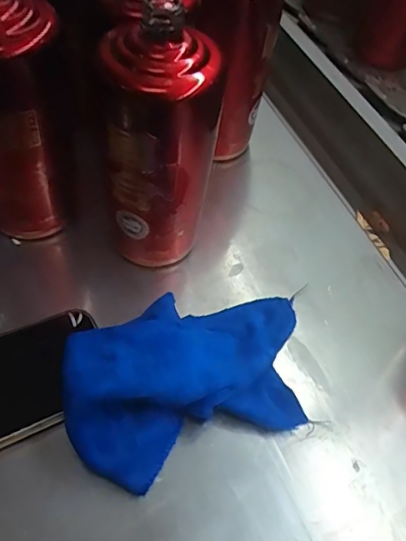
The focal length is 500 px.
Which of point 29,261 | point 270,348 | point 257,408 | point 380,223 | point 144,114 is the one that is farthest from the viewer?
point 380,223

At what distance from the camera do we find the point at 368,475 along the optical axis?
13.07 inches

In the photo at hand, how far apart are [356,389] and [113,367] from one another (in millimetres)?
185

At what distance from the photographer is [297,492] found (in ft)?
1.049

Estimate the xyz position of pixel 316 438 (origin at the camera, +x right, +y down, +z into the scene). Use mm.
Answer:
(79, 118, 343)

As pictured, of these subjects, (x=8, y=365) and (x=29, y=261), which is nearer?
(x=8, y=365)

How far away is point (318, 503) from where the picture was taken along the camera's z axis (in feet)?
1.040

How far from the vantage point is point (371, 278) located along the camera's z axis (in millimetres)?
439

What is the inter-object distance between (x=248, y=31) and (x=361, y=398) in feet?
0.980

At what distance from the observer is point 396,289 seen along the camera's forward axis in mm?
438

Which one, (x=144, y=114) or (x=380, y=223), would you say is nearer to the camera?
(x=144, y=114)

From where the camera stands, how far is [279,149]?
1.634 ft

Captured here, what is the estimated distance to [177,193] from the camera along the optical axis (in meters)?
0.359

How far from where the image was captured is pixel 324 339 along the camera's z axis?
398 millimetres

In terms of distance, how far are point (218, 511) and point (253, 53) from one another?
13.44 inches

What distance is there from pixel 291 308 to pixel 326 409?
8.7 centimetres

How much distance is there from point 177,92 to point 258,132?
0.717 feet

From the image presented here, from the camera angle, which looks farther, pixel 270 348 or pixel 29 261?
pixel 29 261

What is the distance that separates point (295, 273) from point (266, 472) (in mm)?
172

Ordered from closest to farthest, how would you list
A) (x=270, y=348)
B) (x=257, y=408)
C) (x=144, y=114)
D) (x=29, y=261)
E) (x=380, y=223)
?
(x=144, y=114), (x=257, y=408), (x=270, y=348), (x=29, y=261), (x=380, y=223)

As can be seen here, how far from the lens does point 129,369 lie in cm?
31.2

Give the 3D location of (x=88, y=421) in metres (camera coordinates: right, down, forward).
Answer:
(-0.068, 0.090, 0.294)

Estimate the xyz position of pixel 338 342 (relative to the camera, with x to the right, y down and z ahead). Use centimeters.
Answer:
(11.0, 5.8, 40.0)
